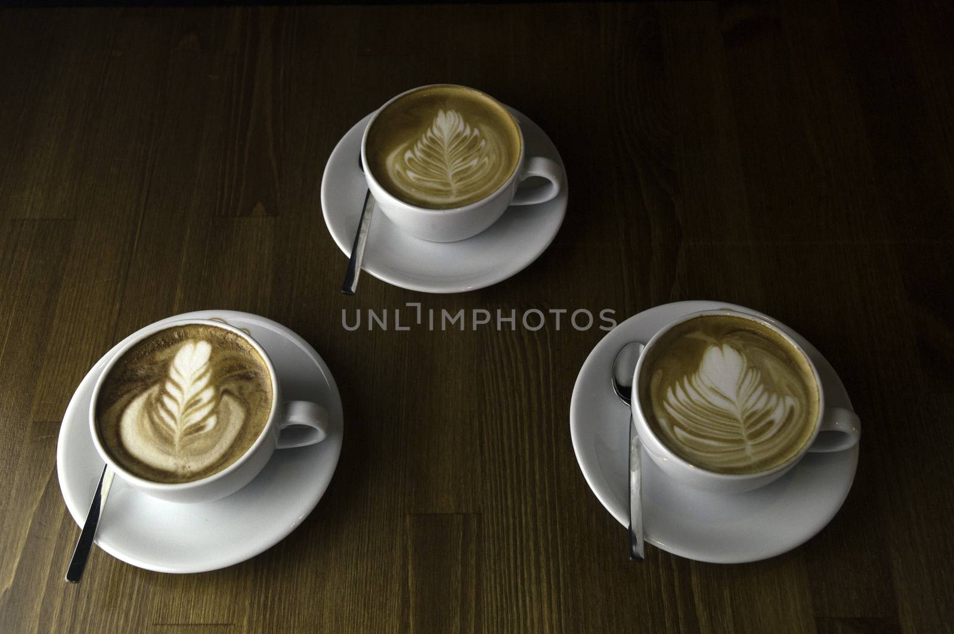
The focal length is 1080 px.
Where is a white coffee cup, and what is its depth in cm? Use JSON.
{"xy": [252, 462], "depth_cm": 56.2}
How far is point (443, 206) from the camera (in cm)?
64.8
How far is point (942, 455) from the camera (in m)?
0.63
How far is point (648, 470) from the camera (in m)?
0.59
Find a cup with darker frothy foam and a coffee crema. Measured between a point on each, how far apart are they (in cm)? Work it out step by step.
Cup with darker frothy foam: at (195, 411), depth ≈ 57.8 cm
Coffee crema: at (730, 393), depth ≈ 57.9 cm
Gap in the image plane ≈ 28.8 cm
Depth gap = 57.9 − 57.8 = 0.1 cm
Straight-line distance = √(gap in the image plane² + depth gap²) = √(28.8² + 0.1²) = 28.8 cm
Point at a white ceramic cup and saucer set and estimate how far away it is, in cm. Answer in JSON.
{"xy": [699, 490], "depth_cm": 58.2}
